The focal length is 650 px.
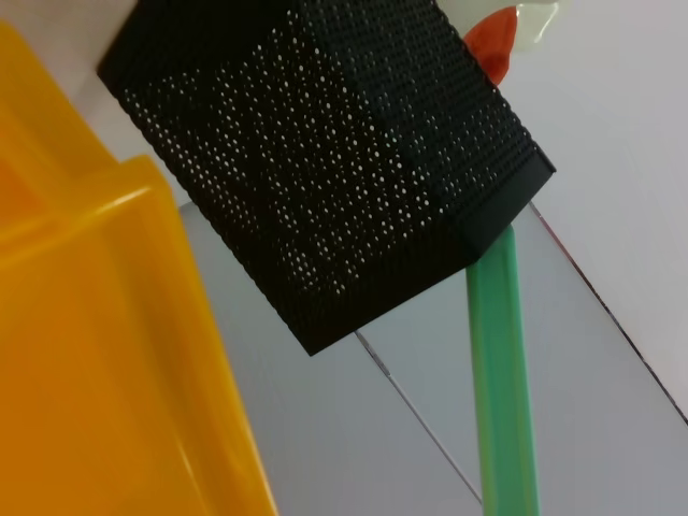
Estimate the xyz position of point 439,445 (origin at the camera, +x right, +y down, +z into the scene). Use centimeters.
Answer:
(7.5, 15.9, 55.6)

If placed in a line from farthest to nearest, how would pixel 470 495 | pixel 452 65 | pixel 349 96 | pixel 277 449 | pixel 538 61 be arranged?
pixel 538 61, pixel 470 495, pixel 277 449, pixel 452 65, pixel 349 96

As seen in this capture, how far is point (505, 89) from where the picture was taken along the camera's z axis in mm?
819

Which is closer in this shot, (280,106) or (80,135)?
(80,135)

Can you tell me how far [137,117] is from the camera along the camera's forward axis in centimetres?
19.7

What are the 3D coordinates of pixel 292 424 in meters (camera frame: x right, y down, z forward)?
(-0.042, 0.120, 0.475)

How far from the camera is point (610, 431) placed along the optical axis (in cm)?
74.5

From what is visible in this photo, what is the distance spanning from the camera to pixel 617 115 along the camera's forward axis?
30.32 inches

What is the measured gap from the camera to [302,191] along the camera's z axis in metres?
0.18

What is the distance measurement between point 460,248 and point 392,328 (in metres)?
0.42

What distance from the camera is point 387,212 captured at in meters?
0.17

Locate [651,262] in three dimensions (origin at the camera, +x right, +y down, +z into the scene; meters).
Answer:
(0.374, 0.004, 0.817)

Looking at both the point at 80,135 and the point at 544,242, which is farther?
the point at 544,242

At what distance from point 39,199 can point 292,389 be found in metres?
0.41

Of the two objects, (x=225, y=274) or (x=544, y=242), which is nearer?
(x=225, y=274)

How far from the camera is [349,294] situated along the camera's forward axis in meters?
0.19

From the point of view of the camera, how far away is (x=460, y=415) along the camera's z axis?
1.934ft

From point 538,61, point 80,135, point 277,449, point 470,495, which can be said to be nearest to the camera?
point 80,135

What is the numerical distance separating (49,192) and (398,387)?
0.49 metres

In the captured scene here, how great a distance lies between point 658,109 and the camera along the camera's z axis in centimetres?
74.7

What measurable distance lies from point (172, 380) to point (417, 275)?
8.5 cm

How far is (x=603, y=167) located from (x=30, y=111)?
79.9 cm

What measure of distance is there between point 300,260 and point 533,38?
0.31 metres
